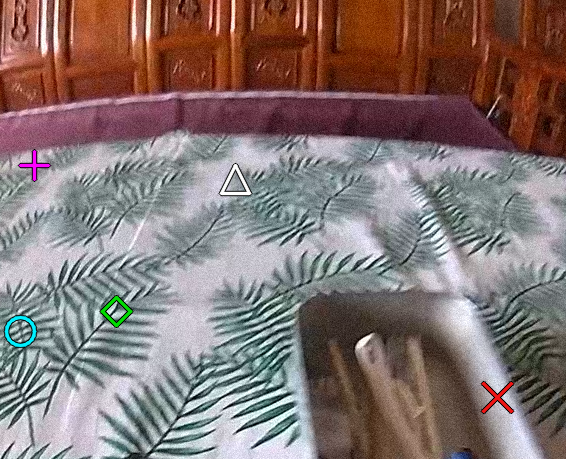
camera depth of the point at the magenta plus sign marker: 60.0 centimetres
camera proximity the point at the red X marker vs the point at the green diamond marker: the point at the red X marker
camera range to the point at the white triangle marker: 55.0 centimetres
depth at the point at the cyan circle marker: 34.1 centimetres
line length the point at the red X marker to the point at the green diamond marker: 28.6 centimetres
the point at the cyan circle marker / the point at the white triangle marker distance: 29.4 centimetres
